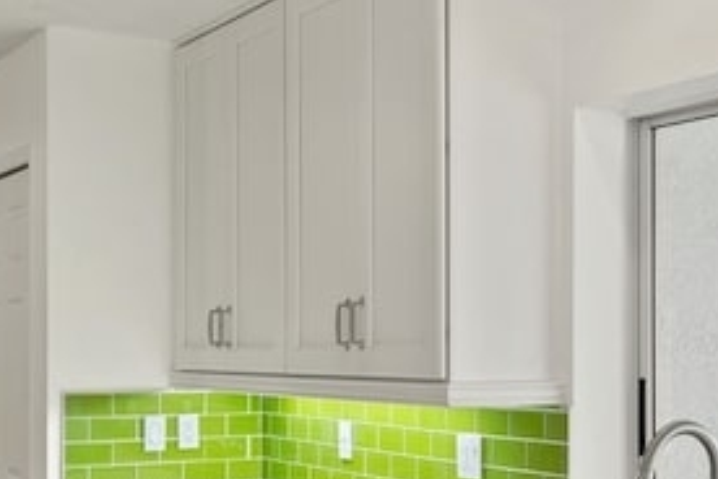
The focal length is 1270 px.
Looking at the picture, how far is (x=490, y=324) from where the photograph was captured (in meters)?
2.87

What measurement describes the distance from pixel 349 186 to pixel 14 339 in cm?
171

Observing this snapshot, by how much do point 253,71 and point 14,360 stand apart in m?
1.41

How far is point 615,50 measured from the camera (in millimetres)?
2811

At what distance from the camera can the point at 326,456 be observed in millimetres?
4053

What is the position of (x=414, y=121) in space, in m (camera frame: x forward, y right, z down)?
(2.98, 0.13, -0.27)

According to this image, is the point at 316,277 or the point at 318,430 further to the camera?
the point at 318,430

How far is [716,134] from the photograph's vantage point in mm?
2808

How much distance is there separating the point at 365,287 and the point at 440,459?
606 millimetres

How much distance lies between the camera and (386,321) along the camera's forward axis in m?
3.07

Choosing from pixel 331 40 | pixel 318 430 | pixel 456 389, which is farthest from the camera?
pixel 318 430

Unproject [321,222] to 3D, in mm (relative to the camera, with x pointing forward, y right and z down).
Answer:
(3378, -94, -42)

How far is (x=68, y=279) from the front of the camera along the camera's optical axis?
13.5 ft

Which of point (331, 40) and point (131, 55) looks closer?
point (331, 40)

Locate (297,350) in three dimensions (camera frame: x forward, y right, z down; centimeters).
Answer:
(347, -16, 30)

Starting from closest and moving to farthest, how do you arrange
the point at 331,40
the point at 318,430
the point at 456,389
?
the point at 456,389 < the point at 331,40 < the point at 318,430

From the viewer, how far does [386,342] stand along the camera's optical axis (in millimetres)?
3065

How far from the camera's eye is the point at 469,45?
290 centimetres

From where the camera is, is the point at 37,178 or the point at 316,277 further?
the point at 37,178

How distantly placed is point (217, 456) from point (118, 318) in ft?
1.96

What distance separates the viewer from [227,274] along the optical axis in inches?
152

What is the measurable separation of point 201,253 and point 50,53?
30.0 inches

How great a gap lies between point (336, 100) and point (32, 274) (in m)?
1.40
